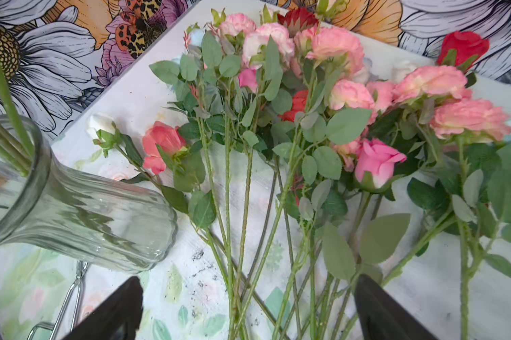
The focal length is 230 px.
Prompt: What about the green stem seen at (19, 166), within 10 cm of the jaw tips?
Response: No.

